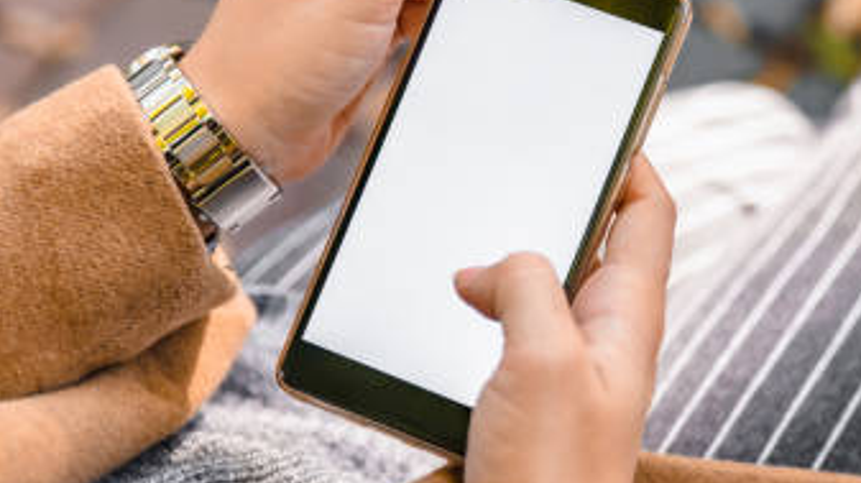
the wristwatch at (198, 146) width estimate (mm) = 19
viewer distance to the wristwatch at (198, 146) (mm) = 464
